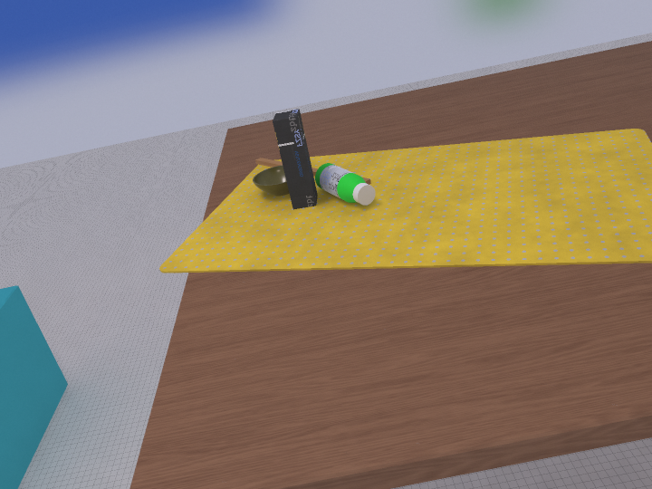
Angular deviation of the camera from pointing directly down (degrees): 63 deg
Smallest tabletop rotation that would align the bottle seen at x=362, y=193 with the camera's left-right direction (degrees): 61 deg
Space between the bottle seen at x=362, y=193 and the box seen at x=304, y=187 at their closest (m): 0.005 m
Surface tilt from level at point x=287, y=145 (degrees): 90 deg
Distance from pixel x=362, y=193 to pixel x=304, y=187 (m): 0.096 m
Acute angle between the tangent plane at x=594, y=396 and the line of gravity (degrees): 90 deg
